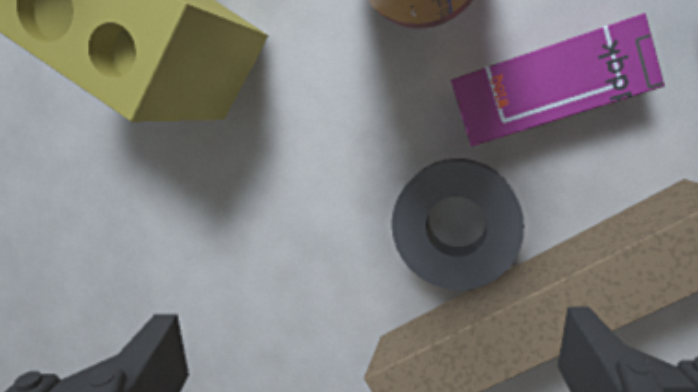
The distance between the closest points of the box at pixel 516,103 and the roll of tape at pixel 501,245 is 0.008 m.
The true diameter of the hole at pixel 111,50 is 0.023 m.
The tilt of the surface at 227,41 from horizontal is 90°.
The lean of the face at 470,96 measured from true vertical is 90°.
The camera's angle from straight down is 18°.
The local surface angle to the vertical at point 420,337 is 0°.
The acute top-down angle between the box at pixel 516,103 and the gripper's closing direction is 18°.
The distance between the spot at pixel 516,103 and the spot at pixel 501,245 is 0.072 m.
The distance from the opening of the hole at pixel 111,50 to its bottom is 0.013 m.
